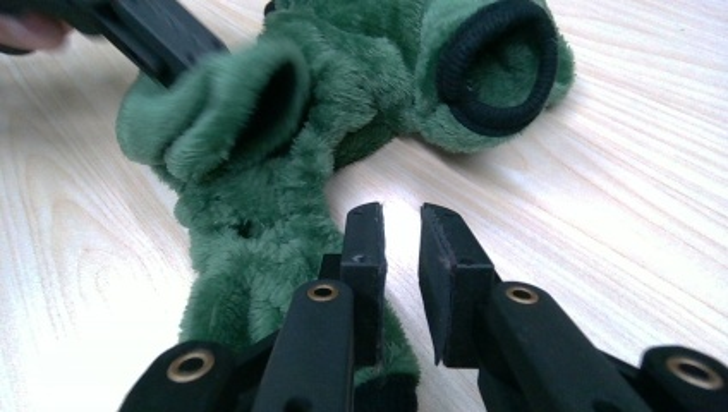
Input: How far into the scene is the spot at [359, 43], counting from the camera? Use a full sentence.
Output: From where the picture was taken, the spot at [359, 43] is about 15.2 centimeters away.
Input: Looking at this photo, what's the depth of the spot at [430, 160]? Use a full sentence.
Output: The spot at [430, 160] has a depth from the camera of 17.5 centimeters.
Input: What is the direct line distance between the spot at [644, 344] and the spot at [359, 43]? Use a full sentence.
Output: The spot at [644, 344] and the spot at [359, 43] sit about 15.2 centimeters from each other.
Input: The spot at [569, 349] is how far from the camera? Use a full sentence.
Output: The distance from the camera to the spot at [569, 349] is 5.4 centimeters.
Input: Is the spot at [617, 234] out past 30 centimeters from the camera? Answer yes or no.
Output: No
